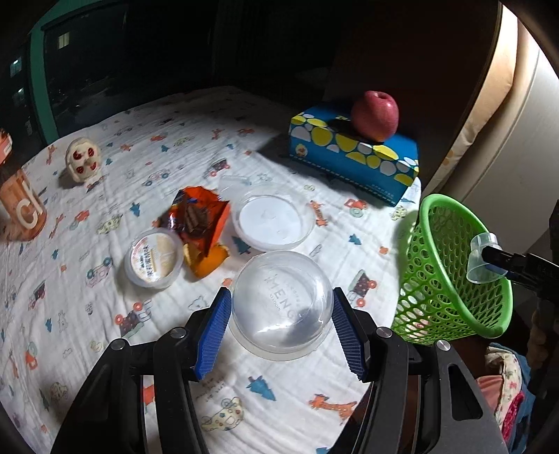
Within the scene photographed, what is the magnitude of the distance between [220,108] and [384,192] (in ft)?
1.577

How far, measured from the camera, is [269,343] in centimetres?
10.9

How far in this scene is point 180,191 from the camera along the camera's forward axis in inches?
9.25

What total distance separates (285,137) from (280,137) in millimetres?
13

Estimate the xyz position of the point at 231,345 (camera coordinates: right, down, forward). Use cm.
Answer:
(-4.6, 10.4, 18.6)

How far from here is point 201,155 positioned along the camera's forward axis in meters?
0.359

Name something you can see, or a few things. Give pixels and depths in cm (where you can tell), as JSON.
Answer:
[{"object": "white round tub", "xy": [273, 220], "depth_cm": 25.1}, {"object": "red apple", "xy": [375, 115], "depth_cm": 25.6}, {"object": "basket", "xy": [454, 279]}, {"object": "small pudding cup", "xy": [154, 258], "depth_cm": 20.3}, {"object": "orange snack wrapper", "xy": [199, 217], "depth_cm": 22.0}, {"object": "blue tissue box", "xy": [353, 154], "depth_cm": 30.5}]

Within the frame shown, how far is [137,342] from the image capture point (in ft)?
0.545

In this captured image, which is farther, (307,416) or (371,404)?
(307,416)

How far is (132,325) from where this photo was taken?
175mm

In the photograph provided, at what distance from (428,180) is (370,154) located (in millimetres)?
234

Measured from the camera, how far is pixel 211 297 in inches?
8.38

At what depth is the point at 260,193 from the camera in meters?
0.310

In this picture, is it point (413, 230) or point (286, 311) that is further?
point (413, 230)

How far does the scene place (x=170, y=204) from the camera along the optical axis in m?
0.281

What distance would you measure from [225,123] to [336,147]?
11.25 inches

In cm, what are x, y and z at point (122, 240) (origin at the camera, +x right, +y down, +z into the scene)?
(-20.8, 0.4, 23.2)
